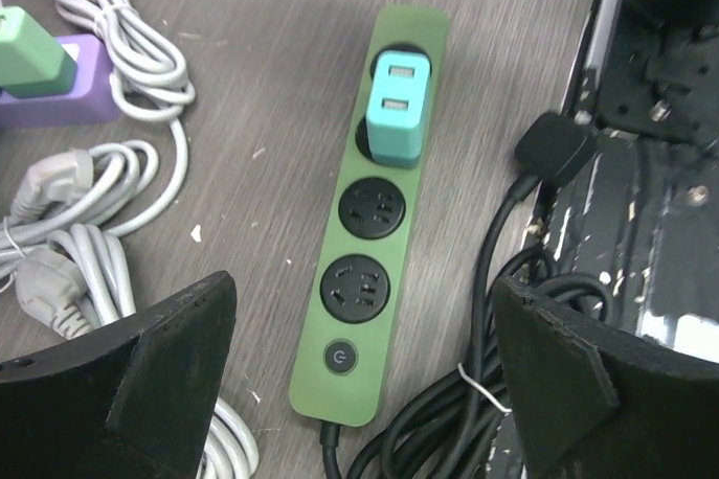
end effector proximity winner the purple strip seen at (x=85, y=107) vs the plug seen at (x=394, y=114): plug
